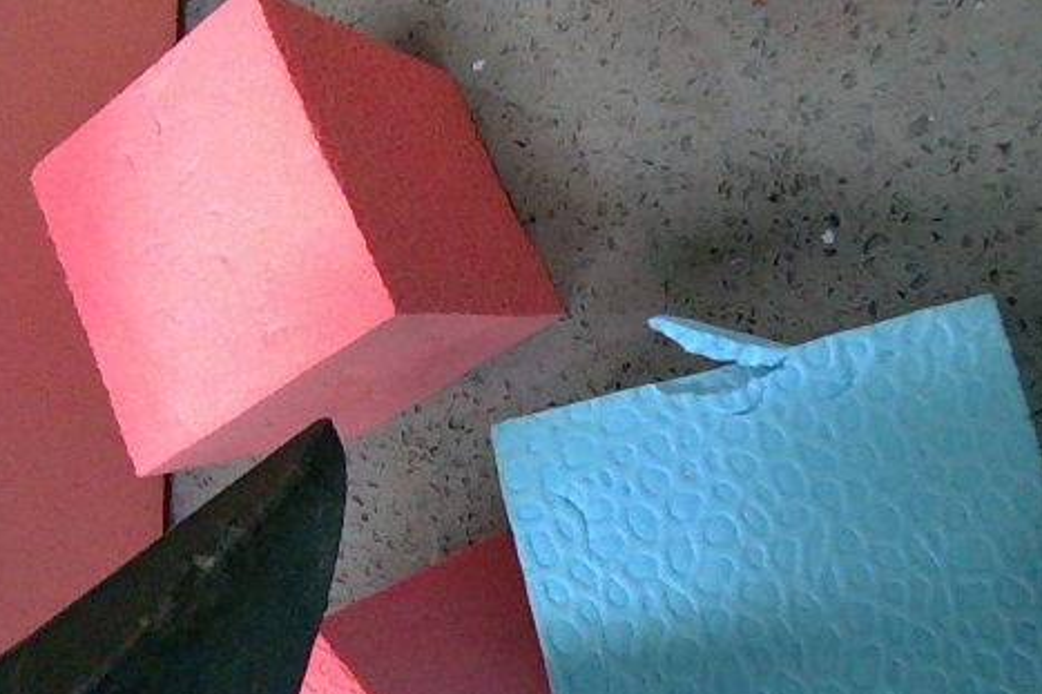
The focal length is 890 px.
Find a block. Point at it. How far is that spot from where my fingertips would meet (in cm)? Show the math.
Where the fingertips would meet: at (713, 456), depth ~ 10.2 cm
Block: at (291, 237), depth ~ 13.3 cm
Forward = object depth - fingertip depth = 13.3 - 10.2 = 3.1 cm
Right of the fingertips ~ -6.0 cm
Down from the fingertips ~ -2.7 cm
Total distance = sqrt(forward**2 + right**2 + down**2) = sqrt(3.1**2 + (-6.0)**2 + (-2.7)**2) = 7.3 cm
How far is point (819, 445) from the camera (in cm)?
9.7
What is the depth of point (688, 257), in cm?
17.1
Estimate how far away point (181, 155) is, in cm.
14.2
